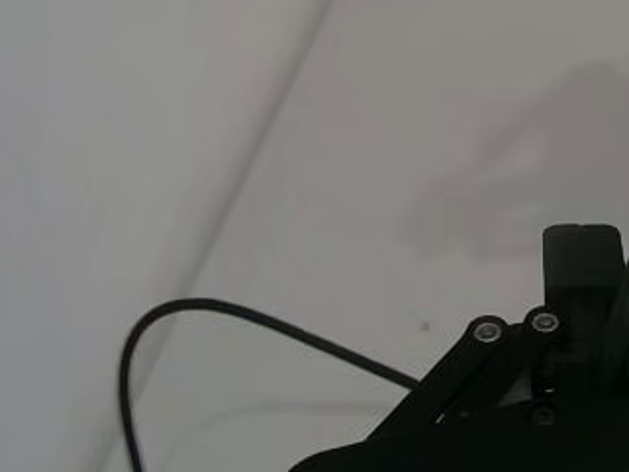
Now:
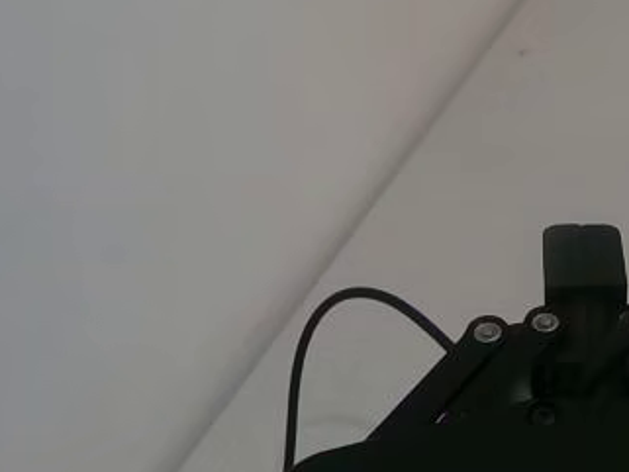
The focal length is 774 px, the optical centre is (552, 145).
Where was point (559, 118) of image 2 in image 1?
[420, 32]
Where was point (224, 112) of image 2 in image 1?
[12, 111]
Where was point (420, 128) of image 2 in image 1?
[282, 74]
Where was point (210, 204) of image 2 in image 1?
[26, 217]
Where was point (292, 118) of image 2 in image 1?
[110, 98]
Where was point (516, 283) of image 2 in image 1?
[386, 228]
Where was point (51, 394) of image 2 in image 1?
out of view
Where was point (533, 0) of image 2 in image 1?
out of view
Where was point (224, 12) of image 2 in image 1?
out of view
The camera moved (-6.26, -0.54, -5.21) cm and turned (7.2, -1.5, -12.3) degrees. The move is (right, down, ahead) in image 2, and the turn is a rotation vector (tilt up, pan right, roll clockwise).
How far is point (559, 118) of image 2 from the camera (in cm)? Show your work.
In image 1: (420, 32)
Lens distortion: small
Without the rotation = (420, 32) rotated by (-7.2, 1.5, 12.3) degrees = (458, 107)
Disparity in x = 458 - 559 = -101 px
Pixels from centre = 458 - 552 = -94 px
Depth = (focal length · move right - pixels from centre · move ahead) / disparity = (774 · (-6.26) - (-94) · (-5.21)) / (-101) = (-4845.24 - 489.74) / (-101) = -5334.98 / (-101) = 52.8 cm
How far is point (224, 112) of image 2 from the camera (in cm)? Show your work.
In image 1: (12, 111)
Lens distortion: too large to triangulate
Estimated depth ≈ 42.9 cm
